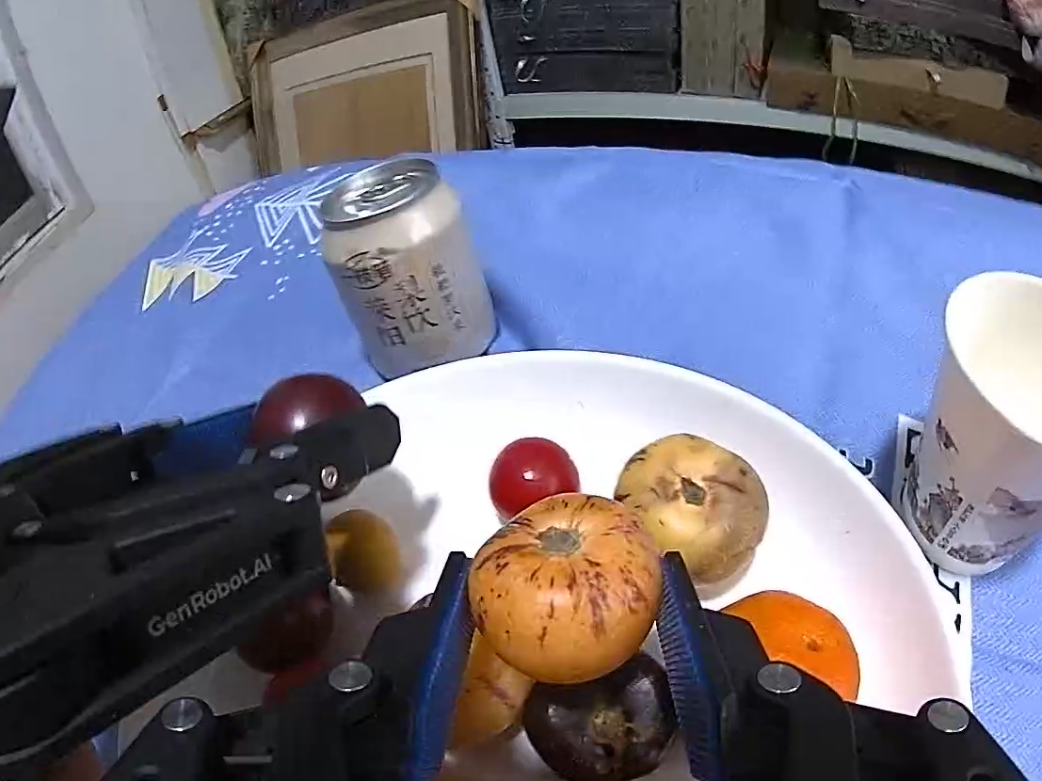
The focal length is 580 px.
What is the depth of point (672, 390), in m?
0.193
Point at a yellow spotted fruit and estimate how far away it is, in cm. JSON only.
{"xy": [691, 500], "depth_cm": 15.4}
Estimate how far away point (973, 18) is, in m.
0.631
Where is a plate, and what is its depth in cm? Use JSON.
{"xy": [612, 392], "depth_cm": 20.0}
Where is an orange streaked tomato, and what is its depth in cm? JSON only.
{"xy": [561, 583], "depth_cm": 10.1}
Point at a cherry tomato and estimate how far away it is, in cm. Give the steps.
Position in the image: (533, 474)
Opposite edges: (489, 490), (569, 456)
Apparent size = √((569 − 489)² + (490 − 456)²) = 87 px
Physical size ≈ 2.8 cm
Depth = focal length × physical size ÷ apparent size = 580 × 2.8 ÷ 87 = 18.7 cm
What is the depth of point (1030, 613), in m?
0.146
